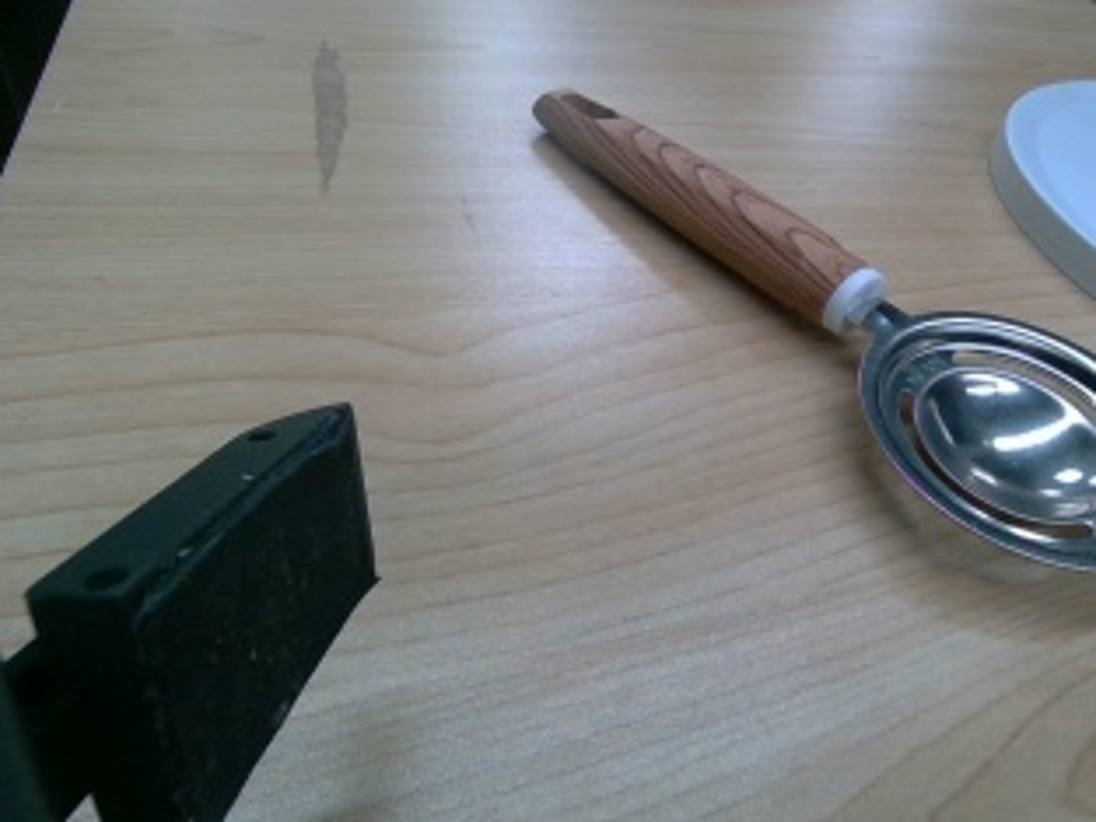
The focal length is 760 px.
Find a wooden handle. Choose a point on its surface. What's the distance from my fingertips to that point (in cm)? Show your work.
Where the fingertips would meet: pixel (734, 463), depth: about 11.2 cm
Wooden handle: pixel (765, 243), depth: about 18.3 cm
Ahead = object depth - fingertip depth = 18.3 - 11.2 = 7.1 cm
Right of the fingertips: about 1.4 cm
Down from the fingertips: about -4.9 cm
Distance = sqrt(ahead^2 + right^2 + down^2) = sqrt(7.1^2 + 1.4^2 + (-4.9)^2) = 8.7 cm
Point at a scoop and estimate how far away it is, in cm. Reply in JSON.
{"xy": [1006, 417], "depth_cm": 15.8}
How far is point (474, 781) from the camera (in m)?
0.11
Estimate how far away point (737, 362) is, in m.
0.18
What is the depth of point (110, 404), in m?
0.14
